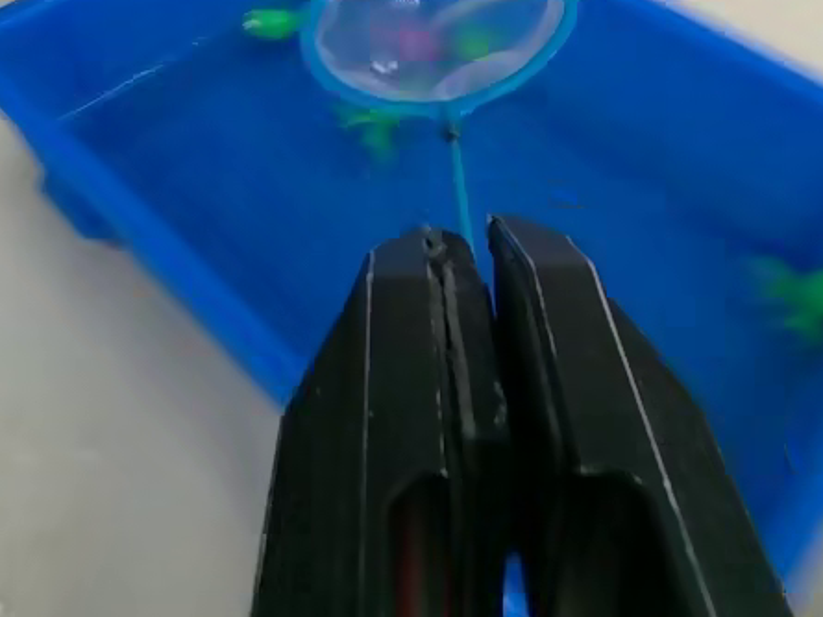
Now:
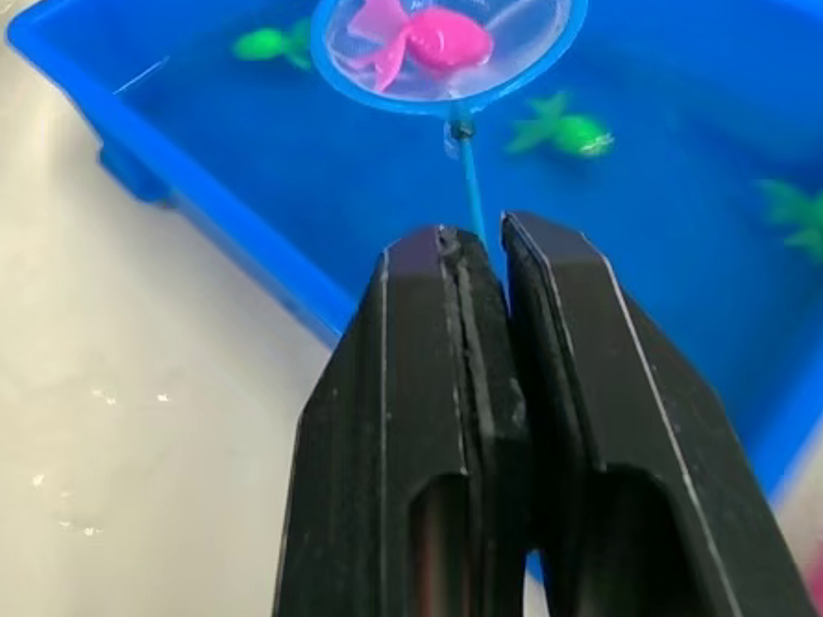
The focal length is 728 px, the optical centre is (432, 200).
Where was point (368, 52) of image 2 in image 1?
moved
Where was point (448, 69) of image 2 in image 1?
moved
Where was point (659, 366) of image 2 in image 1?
on the gripper
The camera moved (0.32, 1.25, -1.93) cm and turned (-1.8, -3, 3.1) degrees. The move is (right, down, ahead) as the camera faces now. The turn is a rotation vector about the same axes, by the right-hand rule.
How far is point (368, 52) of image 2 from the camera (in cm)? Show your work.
Match in image 1: it moved, so can't triangulate
Estimated depth ~ 19.6 cm
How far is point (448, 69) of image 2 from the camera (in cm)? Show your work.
Match in image 1: it moved, so can't triangulate
Estimated depth ~ 19.5 cm
